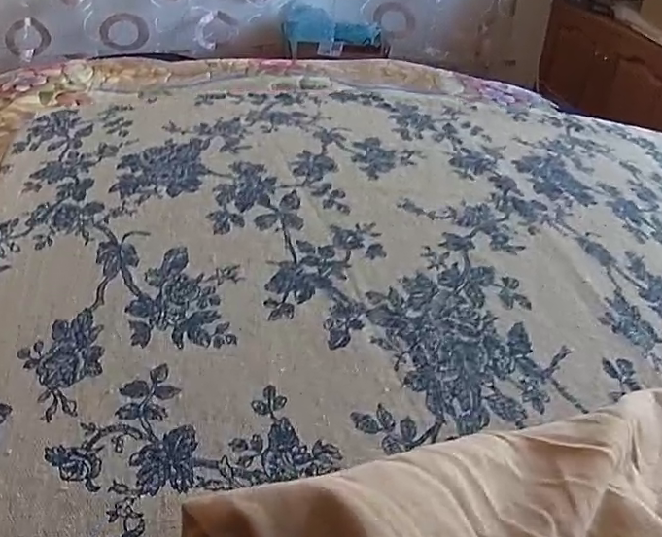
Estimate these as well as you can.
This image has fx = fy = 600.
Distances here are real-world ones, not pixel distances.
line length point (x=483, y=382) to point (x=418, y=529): 9.1 centimeters
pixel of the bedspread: (x=297, y=260)
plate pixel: not found
